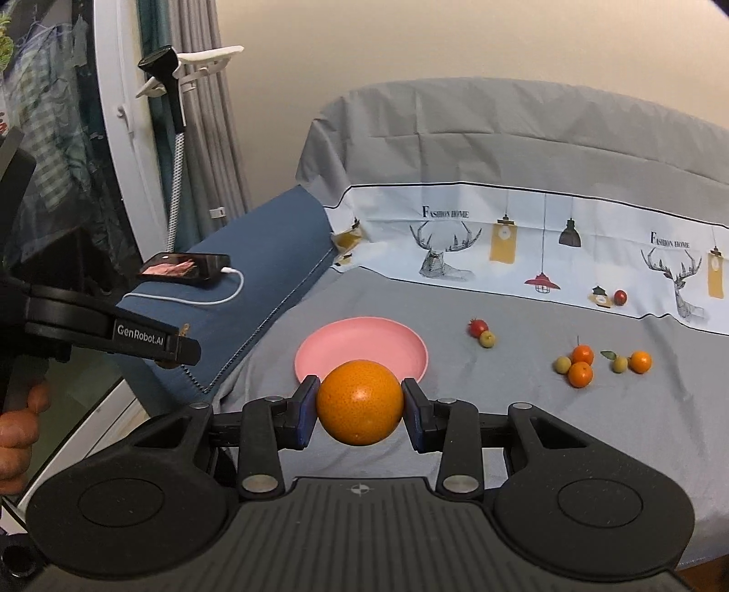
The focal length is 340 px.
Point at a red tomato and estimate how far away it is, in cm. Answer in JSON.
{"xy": [477, 325], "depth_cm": 55.6}
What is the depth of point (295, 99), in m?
0.956
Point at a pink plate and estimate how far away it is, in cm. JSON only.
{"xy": [386, 342], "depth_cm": 55.4}
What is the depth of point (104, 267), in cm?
171.2
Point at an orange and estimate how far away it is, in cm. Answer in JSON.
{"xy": [360, 401], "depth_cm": 11.5}
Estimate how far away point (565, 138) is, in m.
0.626
